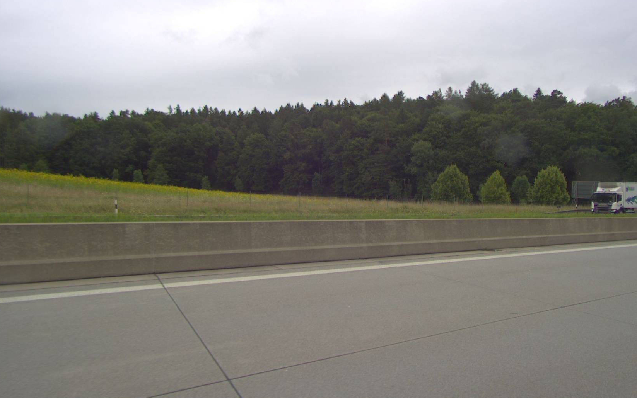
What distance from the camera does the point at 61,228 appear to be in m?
6.79

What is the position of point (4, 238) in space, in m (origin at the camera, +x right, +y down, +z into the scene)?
(-5.30, 0.65, 6.35)

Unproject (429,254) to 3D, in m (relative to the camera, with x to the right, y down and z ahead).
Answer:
(2.91, 1.41, 10.06)

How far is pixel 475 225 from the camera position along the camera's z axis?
12.6m

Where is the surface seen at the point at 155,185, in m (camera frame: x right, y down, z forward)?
(-20.06, -1.59, 46.67)

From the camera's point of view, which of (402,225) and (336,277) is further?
(402,225)

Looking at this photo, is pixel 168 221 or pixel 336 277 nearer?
pixel 336 277

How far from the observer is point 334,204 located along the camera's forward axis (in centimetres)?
3598

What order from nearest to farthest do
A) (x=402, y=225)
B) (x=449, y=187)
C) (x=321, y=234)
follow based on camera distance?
1. (x=321, y=234)
2. (x=402, y=225)
3. (x=449, y=187)

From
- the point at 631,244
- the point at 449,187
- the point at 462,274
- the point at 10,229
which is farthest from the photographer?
the point at 449,187

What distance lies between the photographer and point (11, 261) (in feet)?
20.9

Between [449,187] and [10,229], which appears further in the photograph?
[449,187]

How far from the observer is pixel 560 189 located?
65.7 meters

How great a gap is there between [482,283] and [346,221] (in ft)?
12.8

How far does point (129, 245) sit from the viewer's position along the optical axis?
733 centimetres

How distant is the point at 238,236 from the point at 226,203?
907 inches

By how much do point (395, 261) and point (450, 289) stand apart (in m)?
2.51

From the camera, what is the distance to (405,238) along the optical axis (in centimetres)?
1095

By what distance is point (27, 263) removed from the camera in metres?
6.47

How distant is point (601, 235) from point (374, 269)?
14.0 m

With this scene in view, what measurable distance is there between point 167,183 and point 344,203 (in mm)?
33207

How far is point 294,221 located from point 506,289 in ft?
15.5

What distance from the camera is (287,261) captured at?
28.7 ft
